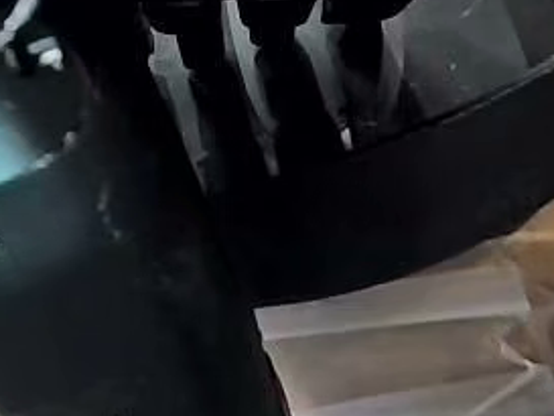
Could you figure out which of the spot at pixel 441,173 and the spot at pixel 72,268 is farther away?
The spot at pixel 441,173.
what's the real distance the spot at pixel 15,289 to the spot at pixel 136,313
Measure in cm.
About 1.4 cm.
Can you measure the spot at pixel 382,177 to the spot at pixel 72,268 in cm?
About 5.1 cm.
Give me the depth of the spot at pixel 110,289. Measure in cm.
About 6.5 cm.
Is the spot at pixel 15,289 located more distant from the camera compared to the spot at pixel 382,177?
No.
For this image, determine the depth of the spot at pixel 5,94. Measure in cm.
About 5.5 cm.
How far away from the viewer does the spot at pixel 136,313 sit in cm?
About 6.8 cm.
